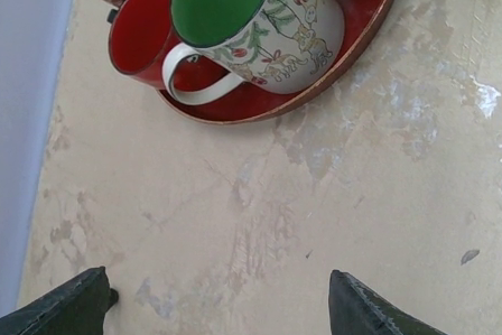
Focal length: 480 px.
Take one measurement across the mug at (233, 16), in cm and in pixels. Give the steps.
Physical size: about 14.0 cm
Endpoints: (172, 16), (342, 16)
Apparent size = 342 - 172 = 170 px
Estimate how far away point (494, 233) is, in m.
0.323
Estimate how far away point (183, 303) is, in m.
0.476
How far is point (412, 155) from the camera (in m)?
0.363
